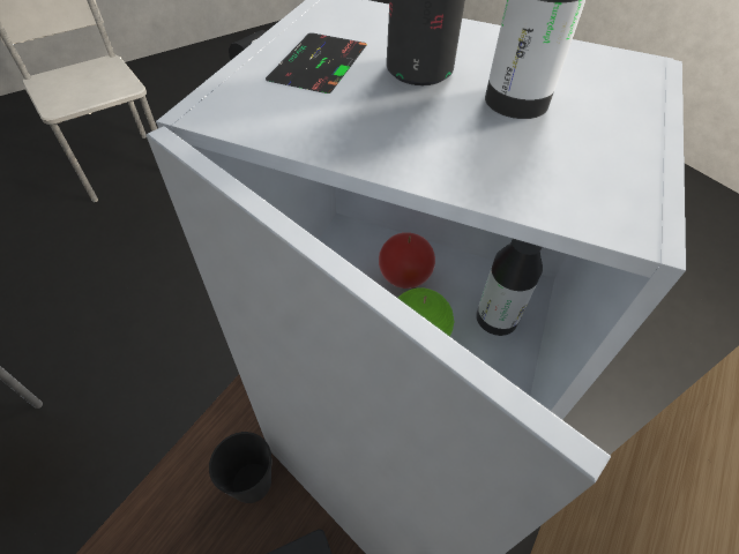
Q1. What's the as-the-crow-flies distance from the spot at pixel [40, 417] to the cup near [241, 466]? Roughly is fine. Answer in a sentence.
A1. Going straight from the spot at pixel [40, 417] to the cup near [241, 466] covers 131 centimetres.

Q2. So how far away from us is the spot at pixel [491, 411] in this picture? Roughly is fine. Answer in a sentence.
A2. The estimated depth of the spot at pixel [491, 411] from the camera is 21 centimetres.

Q3. How far into the scene is the cup near [241, 466], counting from the camera? Roughly is fine. Answer in a sentence.
A3. The distance between the lens and the cup near [241, 466] is 76 centimetres.

